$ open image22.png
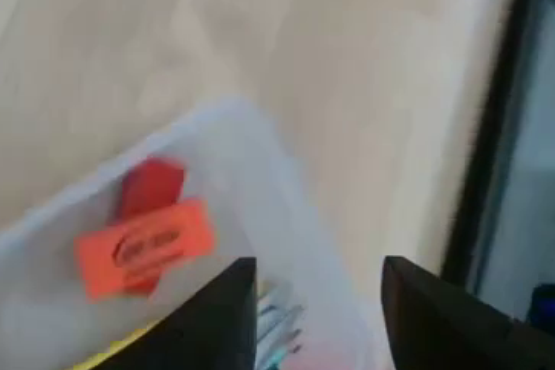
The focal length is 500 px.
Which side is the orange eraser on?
left

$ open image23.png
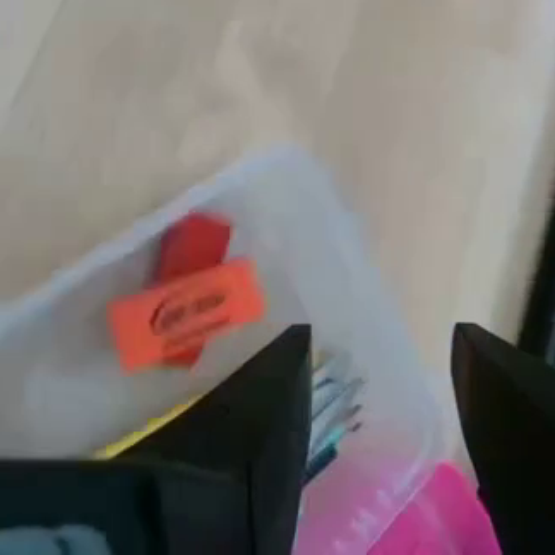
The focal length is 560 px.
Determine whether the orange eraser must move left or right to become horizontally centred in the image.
right

